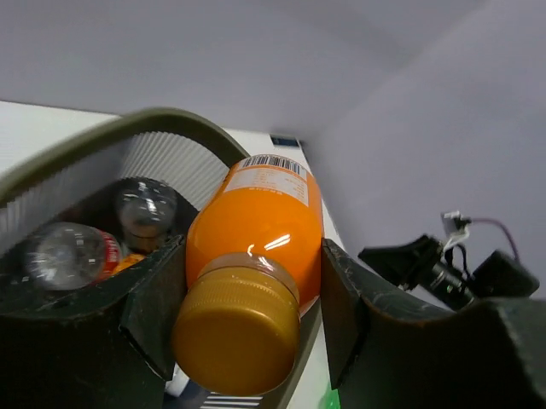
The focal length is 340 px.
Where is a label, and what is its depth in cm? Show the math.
Pixel: (268, 179)
Edge pixels: (232, 176), (307, 190)
Span in pixels = √((307 - 232)² + (190 - 176)²) = 76 px
Actual span ≈ 3.6 cm
Depth = focal length × actual span / span in pixels = 340 × 3.6 / 76 = 16.1 cm
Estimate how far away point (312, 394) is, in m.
0.64
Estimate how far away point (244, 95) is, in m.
0.71
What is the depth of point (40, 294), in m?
0.28
